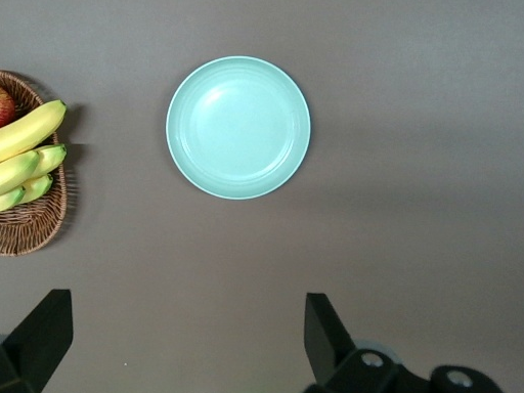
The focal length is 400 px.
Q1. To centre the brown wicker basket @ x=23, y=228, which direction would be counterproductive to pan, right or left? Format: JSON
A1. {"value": "right"}

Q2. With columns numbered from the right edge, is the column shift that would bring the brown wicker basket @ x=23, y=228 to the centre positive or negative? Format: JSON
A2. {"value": "negative"}

